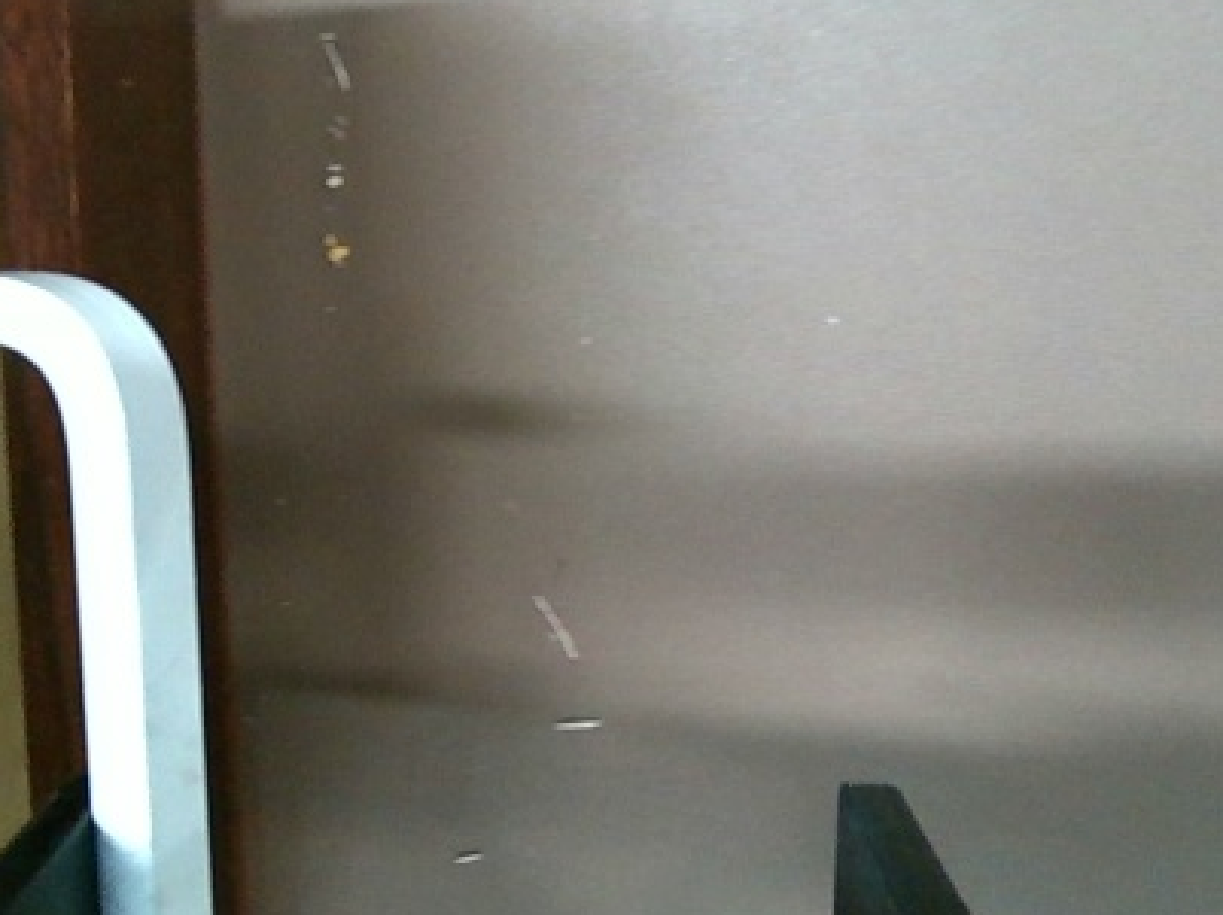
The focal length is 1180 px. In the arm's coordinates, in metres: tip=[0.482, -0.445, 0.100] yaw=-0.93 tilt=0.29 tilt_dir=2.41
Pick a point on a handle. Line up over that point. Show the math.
Handle: pixel (147, 627)
Spot straight below the gripper: (653, 571)
Gap right in the image: about -0.026 m
Gap up in the image: about 0.038 m (measured parallel to the ground, though from here the point appears below the landing spot)
Image right, in the arm's axes = (cos(yaw), sin(yaw)) = (cos(-0.93), sin(-0.93)) = (0.598, -0.802)
Image up, in the arm's axes = (-sin(yaw), cos(yaw)) = (0.802, 0.598)
Move = gap right * image right + gap up * image up = -0.026 * (0.598, -0.802) + 0.038 * (0.802, 0.598) = (0.015, 0.044) m
Target = tip + move = (0.482, -0.445) + (0.015, 0.044) = (0.497, -0.401) m
Distance to move = sqrt(0.015^2 + 0.044^2) = 0.046 m
Lined up already (within 0.02 m)? 0.046 >= 0.02, so no
